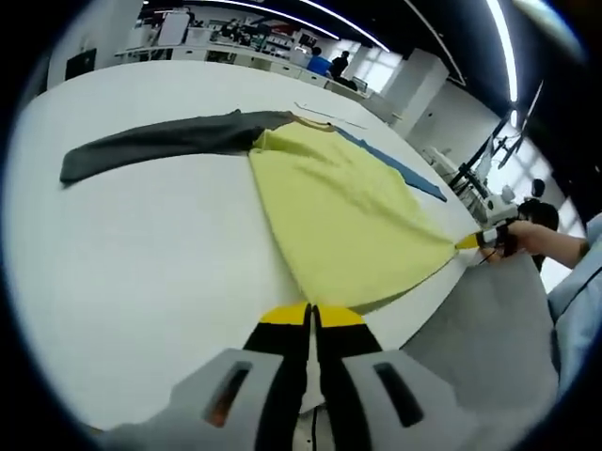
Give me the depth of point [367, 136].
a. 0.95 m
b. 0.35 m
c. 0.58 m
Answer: c. 0.58 m
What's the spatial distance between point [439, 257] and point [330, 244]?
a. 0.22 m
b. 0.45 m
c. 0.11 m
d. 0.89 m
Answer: a. 0.22 m
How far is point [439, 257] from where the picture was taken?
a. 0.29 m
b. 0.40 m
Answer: a. 0.29 m
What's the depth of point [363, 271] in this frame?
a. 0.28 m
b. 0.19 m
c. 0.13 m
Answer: b. 0.19 m
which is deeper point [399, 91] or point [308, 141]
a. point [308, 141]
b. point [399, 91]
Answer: b. point [399, 91]
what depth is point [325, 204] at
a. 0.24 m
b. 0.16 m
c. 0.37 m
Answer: a. 0.24 m
